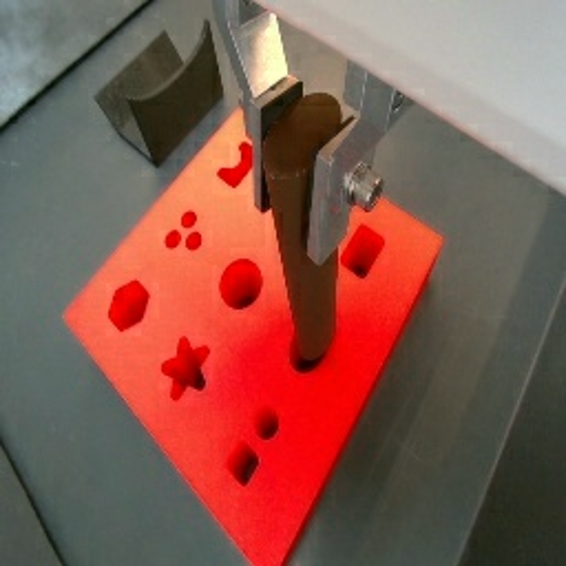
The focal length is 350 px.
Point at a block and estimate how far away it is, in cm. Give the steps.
Location: (131, 354)
Edge pixels: (112, 257), (361, 408)
Size in pixels = √((361 - 112)² + (408 - 257)²) = 291 px
Actual size ≈ 23.0 cm
Depth = focal length · actual size / size in pixels = 350 · 23.0 / 291 = 27.7 cm
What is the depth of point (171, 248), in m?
0.313
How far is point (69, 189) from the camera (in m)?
0.418
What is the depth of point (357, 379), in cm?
24.4
